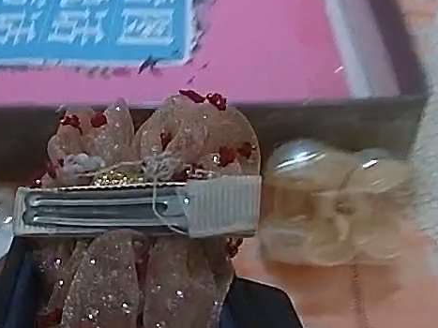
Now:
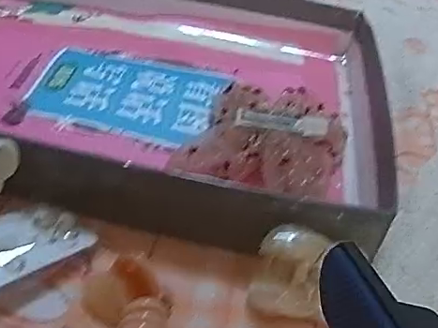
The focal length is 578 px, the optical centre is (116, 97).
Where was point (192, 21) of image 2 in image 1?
out of view
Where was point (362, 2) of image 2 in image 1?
out of view
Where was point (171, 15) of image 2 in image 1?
out of view
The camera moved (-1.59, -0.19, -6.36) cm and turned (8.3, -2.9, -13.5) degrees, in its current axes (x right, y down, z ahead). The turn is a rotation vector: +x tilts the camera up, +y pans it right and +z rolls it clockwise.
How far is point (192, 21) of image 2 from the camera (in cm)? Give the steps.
Match in image 1: out of view, so can't triangulate
Estimated depth: about 43.5 cm
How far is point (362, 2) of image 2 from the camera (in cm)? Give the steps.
Match in image 1: out of view, so can't triangulate
Estimated depth: about 50.3 cm
